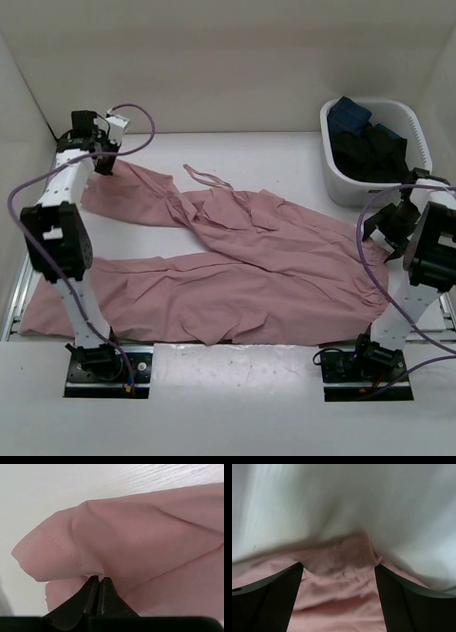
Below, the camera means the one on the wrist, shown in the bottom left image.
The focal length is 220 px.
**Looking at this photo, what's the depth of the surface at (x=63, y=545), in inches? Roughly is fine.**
about 8 inches

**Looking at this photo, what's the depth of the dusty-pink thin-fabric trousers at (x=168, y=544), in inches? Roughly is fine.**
about 9 inches

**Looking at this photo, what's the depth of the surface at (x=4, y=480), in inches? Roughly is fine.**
about 11 inches

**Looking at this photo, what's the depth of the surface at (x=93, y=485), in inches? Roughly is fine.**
about 10 inches

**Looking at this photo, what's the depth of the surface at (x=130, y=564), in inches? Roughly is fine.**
about 9 inches

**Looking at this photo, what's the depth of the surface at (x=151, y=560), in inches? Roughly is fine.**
about 9 inches

